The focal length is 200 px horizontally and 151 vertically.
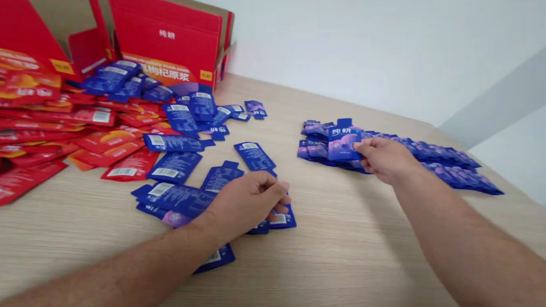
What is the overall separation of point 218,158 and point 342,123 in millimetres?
287

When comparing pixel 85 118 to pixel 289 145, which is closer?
pixel 85 118

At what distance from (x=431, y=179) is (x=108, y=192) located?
1.578 ft

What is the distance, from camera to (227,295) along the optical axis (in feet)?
0.74

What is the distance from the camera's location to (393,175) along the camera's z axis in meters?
0.33

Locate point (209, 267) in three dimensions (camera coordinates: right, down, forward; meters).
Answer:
(-0.080, 0.189, 0.240)

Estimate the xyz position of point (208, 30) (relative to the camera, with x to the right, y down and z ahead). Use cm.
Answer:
(-14.1, -35.5, 47.1)

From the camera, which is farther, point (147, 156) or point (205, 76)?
point (205, 76)

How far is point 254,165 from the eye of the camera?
433mm

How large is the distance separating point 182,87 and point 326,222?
57.3 cm

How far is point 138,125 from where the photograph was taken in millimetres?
412

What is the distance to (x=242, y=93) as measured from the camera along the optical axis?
83.4 cm

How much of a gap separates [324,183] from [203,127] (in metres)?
0.34

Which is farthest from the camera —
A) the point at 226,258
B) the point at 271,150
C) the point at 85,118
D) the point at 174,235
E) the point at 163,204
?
the point at 271,150

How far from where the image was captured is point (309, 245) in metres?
0.31

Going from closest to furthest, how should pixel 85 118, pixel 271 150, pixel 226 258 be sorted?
1. pixel 226 258
2. pixel 85 118
3. pixel 271 150

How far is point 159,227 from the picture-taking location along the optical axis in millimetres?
273

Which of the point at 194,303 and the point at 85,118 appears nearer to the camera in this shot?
the point at 194,303

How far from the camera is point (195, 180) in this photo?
36.6 cm

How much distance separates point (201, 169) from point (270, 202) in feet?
0.68

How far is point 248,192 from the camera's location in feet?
0.80

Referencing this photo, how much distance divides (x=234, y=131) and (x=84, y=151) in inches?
11.96

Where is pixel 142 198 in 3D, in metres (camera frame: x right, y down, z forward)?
(-0.197, 0.090, 0.301)
